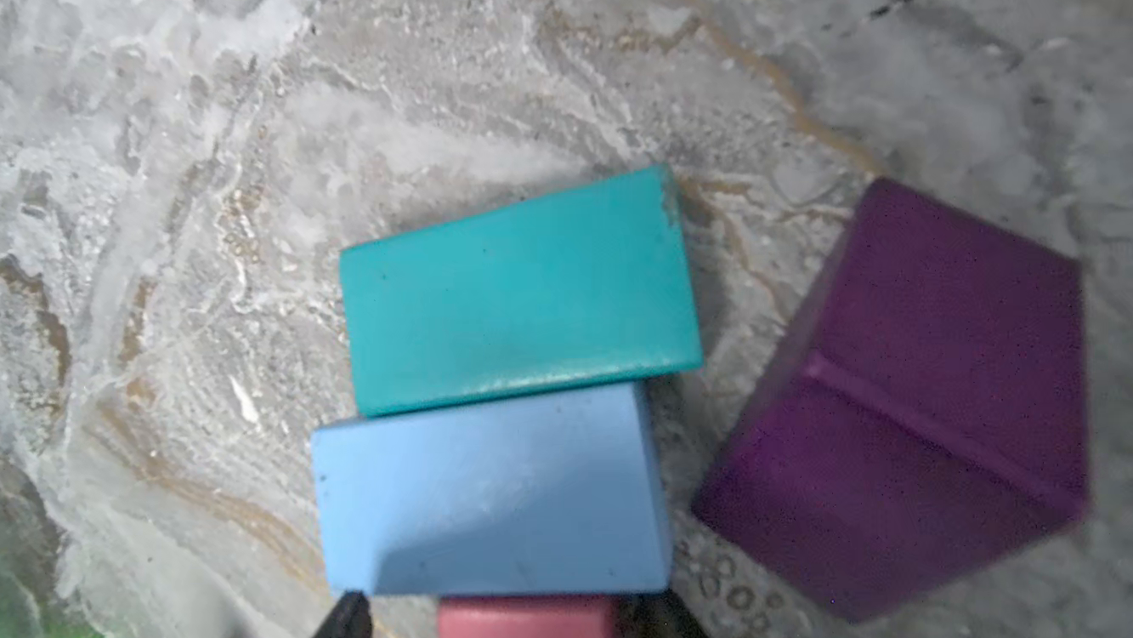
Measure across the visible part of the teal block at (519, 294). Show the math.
True span: about 5.8 cm
Edge pixels: (346, 325), (687, 265)
Span in pixels = sqrt((687 - 346)^2 + (325 - 265)^2) = 346 px
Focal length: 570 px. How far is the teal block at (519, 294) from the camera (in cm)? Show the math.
Distance from the camera = focal length * true span / span in pixels = 570 * 5.8 / 346 = 9.6 cm
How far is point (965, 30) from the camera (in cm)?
8.5
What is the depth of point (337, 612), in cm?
8.7
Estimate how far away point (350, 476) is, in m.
0.099
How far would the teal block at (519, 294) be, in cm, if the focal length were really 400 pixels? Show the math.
Distance from the camera = focal length * true span / span in pixels = 400 * 5.8 / 346 = 6.7 cm
